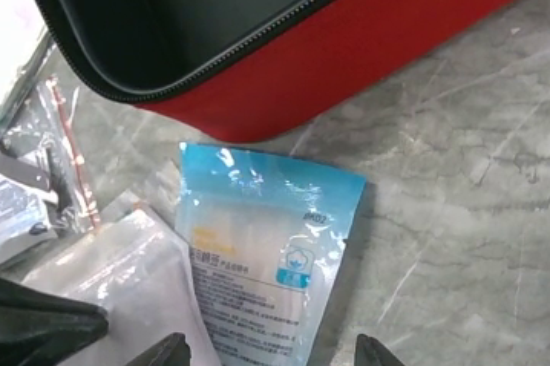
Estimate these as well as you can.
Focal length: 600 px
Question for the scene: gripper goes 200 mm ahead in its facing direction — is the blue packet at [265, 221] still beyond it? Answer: no
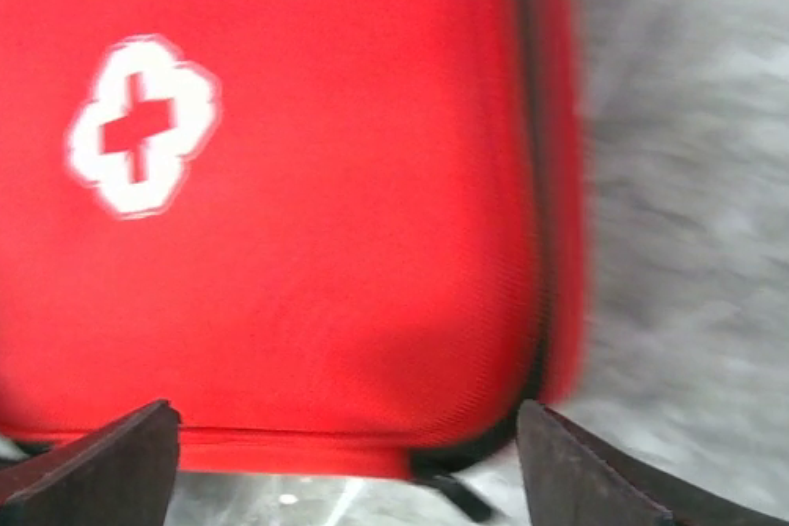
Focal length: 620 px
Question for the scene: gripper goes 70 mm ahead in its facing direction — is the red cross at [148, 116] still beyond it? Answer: yes
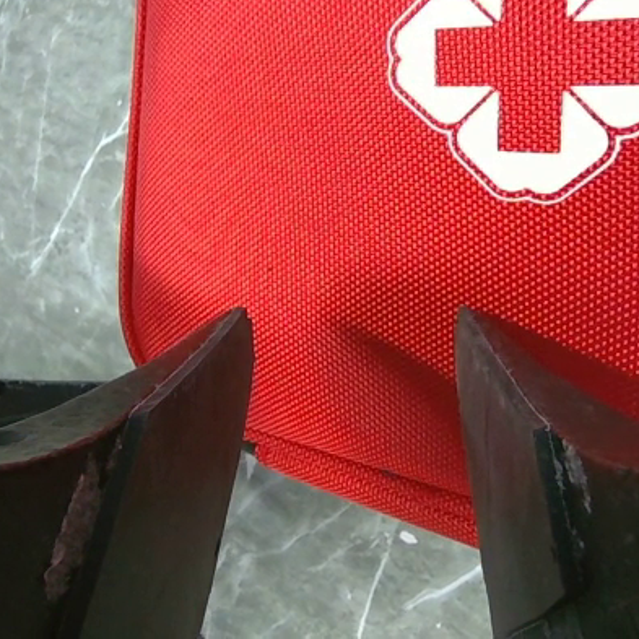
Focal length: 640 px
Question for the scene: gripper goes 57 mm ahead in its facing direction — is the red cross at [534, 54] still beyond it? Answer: no
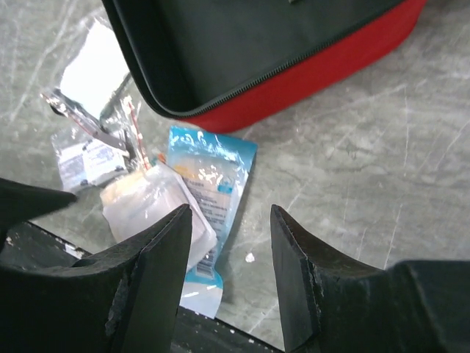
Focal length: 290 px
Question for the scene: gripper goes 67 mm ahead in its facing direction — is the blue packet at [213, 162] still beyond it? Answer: yes
